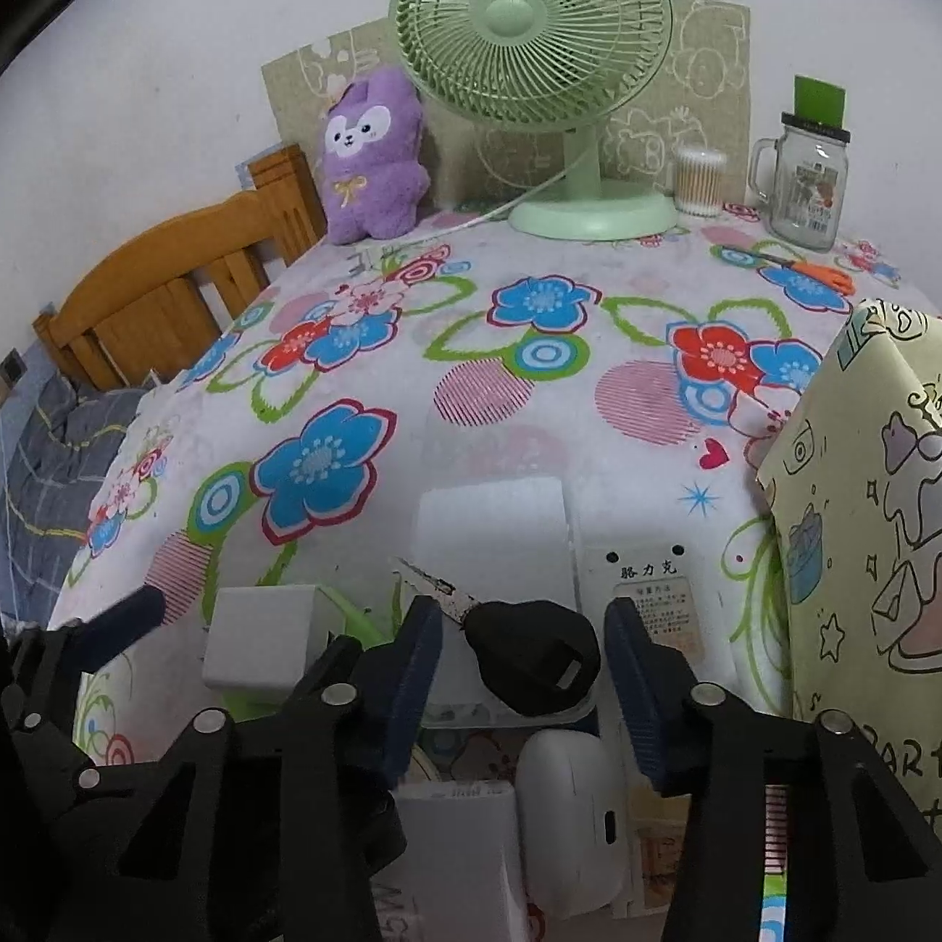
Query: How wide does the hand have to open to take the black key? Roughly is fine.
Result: 33 mm.
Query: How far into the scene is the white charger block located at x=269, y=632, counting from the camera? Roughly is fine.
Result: 125 mm.
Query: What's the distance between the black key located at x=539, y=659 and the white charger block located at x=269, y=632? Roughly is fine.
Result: 89 mm.
